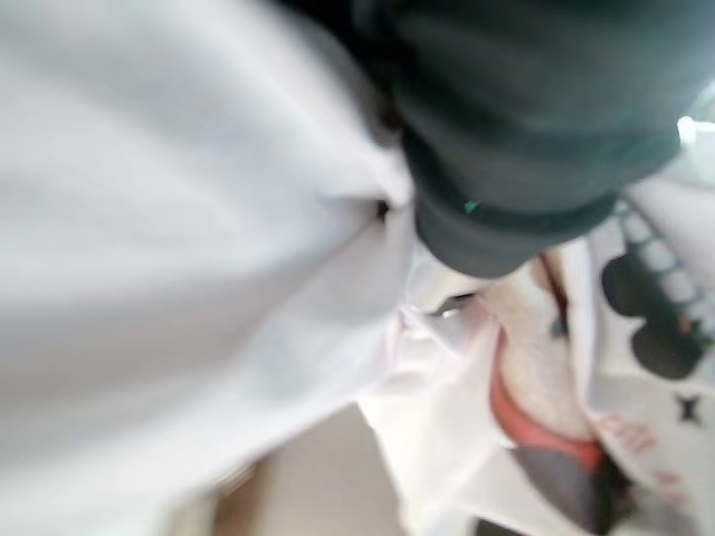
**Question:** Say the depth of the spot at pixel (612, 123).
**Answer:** Maybe 2.7 in.

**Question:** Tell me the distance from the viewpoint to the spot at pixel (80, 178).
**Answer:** Approximately 3.0 in.

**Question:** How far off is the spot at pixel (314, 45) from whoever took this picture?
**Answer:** Close to 3.0 in.

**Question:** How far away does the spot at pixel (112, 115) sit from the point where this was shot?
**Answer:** Somewhere near 2.8 in.

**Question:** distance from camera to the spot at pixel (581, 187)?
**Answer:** 3.3 in or so.

